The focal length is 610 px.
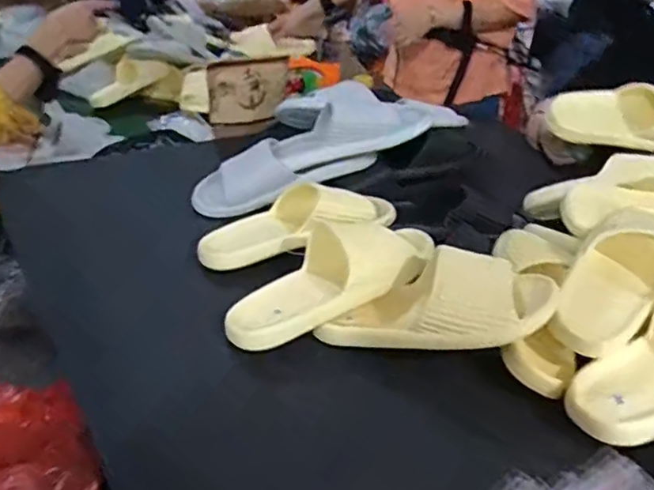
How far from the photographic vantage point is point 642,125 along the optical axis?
0.882m

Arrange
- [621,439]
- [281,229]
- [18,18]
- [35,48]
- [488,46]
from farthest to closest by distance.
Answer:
[18,18] > [488,46] > [35,48] > [281,229] > [621,439]

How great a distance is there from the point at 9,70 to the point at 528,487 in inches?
38.08

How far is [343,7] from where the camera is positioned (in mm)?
1774

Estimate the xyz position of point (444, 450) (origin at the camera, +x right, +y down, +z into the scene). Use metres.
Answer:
(0.120, 0.210, 0.631)

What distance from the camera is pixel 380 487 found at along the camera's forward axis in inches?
25.06

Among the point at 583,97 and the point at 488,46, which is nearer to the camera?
the point at 583,97

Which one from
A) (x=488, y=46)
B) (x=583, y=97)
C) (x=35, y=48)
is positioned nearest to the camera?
(x=583, y=97)

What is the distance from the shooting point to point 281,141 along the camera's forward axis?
0.922m

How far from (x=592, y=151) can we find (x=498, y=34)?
1.860 feet

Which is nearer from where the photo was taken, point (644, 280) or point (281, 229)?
point (644, 280)

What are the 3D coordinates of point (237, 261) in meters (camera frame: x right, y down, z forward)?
(-0.109, 0.020, 0.750)

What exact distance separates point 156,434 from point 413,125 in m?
0.508

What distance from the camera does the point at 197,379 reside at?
2.157 ft

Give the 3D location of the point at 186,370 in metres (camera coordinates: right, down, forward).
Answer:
(-0.153, 0.136, 0.666)

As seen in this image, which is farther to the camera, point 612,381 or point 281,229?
point 281,229

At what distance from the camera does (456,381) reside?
2.079ft

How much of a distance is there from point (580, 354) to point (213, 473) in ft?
1.313

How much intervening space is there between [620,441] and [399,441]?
20.9 centimetres

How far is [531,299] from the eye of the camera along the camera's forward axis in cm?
60.9

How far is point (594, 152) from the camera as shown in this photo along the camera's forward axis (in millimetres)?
1020

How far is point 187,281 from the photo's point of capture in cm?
73.8

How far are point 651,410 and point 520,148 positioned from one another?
0.606 m
